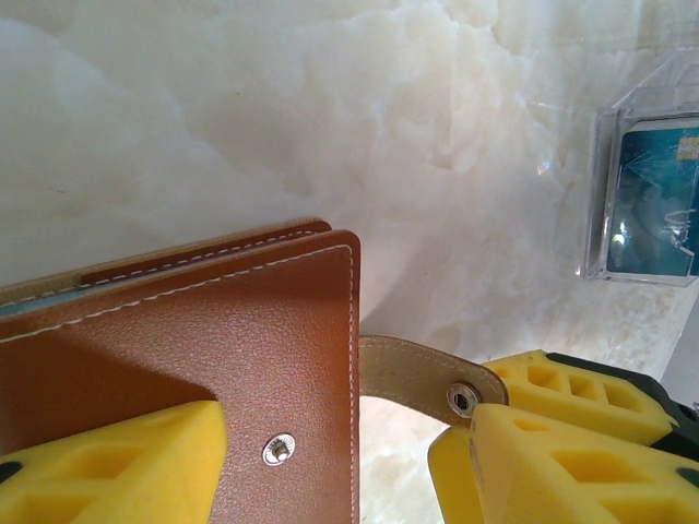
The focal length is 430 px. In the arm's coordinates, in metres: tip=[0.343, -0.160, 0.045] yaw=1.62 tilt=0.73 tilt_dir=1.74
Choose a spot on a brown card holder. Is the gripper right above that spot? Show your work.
Brown card holder: at (244, 321)
Going straight down, the gripper lands at: (302, 388)
Offset right in the picture ≈ -0.013 m
Offset up in the picture ≈ 0.023 m
Picture right, in the arm's axes = (cos(yaw), sin(yaw)) = (cos(1.62), sin(1.62)) = (-0.049, 0.999)
Picture up, in the arm's axes = (-sin(yaw), cos(yaw)) = (-0.999, -0.049)
Move = offset right * picture right + offset up * picture up = -0.013 * (-0.049, 0.999) + 0.023 * (-0.999, -0.049) = (-0.022, -0.014) m
Target = tip + move = (0.343, -0.160) + (-0.022, -0.014) = (0.321, -0.174) m
Distance to move = sqrt((-0.022)^2 + (-0.014)^2) = 0.026 m
Lined up (within 0.02 m)? 0.026 >= 0.02, so no
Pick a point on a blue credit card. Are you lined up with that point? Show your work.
Blue credit card: at (653, 234)
Going straight down, the gripper lands at: (302, 388)
Offset right in the picture ≈ 0.218 m
Offset up in the picture ≈ 0.000 m
Picture right, in the arm's axes = (cos(yaw), sin(yaw)) = (cos(1.62), sin(1.62)) = (-0.049, 0.999)
Picture up, in the arm's axes = (-sin(yaw), cos(yaw)) = (-0.999, -0.049)
Move = offset right * picture right + offset up * picture up = 0.218 * (-0.049, 0.999) + 0.000 * (-0.999, -0.049) = (-0.011, 0.218) m
Target = tip + move = (0.343, -0.160) + (-0.011, 0.218) = (0.332, 0.058) m
Distance to move = sqrt((-0.011)^2 + 0.218^2) = 0.218 m
Lined up (within 0.02 m)? 0.218 >= 0.02, so no
